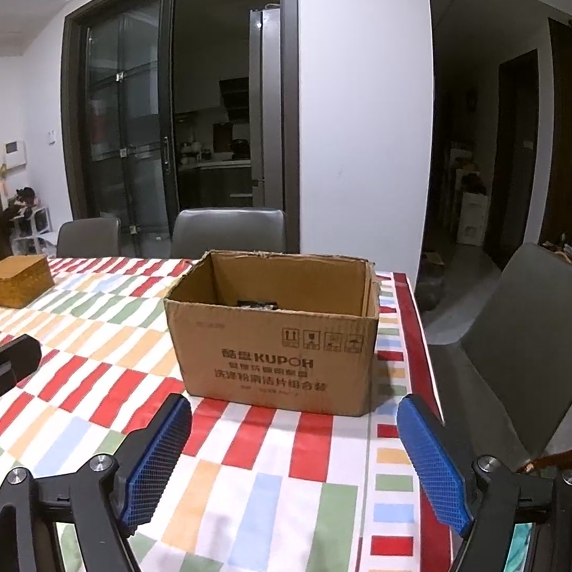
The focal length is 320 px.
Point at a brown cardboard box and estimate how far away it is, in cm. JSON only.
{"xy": [305, 354], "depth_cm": 33.6}
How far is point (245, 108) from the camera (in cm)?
324.6
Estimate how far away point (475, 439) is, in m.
0.59
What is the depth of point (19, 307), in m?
0.63
